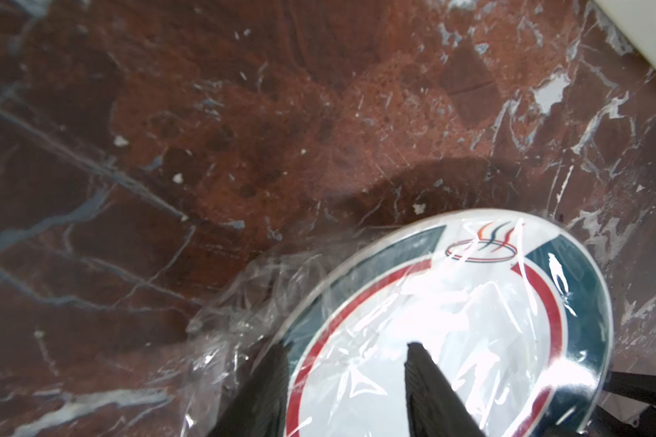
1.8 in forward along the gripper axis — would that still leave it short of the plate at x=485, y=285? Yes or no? No.
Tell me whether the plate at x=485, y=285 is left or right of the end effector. right
